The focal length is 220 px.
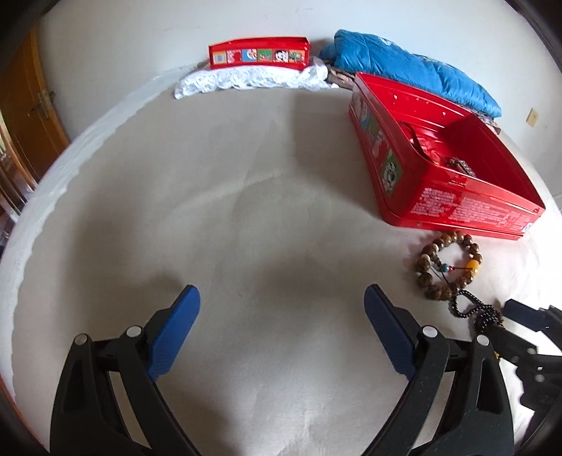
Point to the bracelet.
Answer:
(448, 267)

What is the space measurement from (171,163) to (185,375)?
0.204 metres

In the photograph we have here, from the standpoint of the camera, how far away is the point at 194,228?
160 millimetres

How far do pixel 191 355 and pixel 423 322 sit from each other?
0.511 feet

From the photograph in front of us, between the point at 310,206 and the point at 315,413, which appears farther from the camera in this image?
the point at 310,206

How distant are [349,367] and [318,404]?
30 millimetres

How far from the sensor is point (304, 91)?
33.3 centimetres

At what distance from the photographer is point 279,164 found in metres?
0.203

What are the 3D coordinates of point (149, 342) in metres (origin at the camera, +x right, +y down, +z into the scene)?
(-0.050, 0.042, 0.062)

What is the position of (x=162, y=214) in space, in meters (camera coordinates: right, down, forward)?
(-0.104, -0.014, 0.168)

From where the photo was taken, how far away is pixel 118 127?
0.289 meters

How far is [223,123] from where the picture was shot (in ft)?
0.838

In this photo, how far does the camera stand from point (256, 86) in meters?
0.344

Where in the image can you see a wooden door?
(25, 116)

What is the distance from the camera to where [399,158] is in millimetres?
139

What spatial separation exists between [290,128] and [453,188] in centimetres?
19.6

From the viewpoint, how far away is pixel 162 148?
22.7 cm

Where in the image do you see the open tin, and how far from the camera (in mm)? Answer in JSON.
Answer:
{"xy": [439, 168], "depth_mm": 111}

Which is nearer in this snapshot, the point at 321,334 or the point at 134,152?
the point at 321,334
